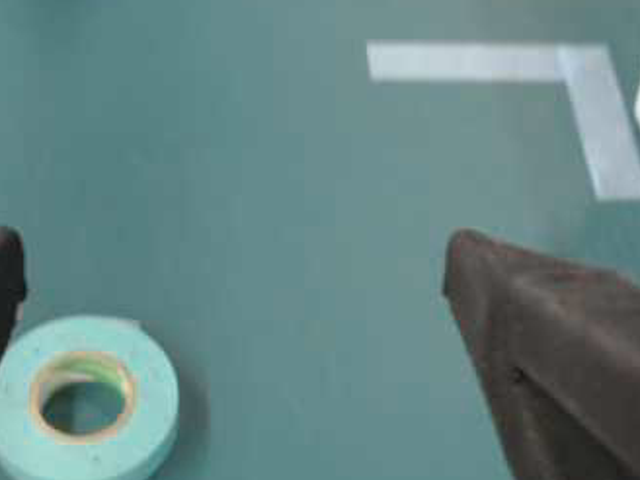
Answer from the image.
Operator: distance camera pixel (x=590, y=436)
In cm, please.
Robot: Roughly 12.9 cm from the viewpoint.
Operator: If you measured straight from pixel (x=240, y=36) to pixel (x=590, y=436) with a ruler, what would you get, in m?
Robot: 0.346 m
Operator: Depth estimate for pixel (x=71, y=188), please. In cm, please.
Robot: Maybe 40.6 cm.
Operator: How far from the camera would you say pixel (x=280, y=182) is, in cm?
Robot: Roughly 41.4 cm from the viewpoint.
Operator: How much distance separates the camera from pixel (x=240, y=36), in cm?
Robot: Approximately 45.8 cm.
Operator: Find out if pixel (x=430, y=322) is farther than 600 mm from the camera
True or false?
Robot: False
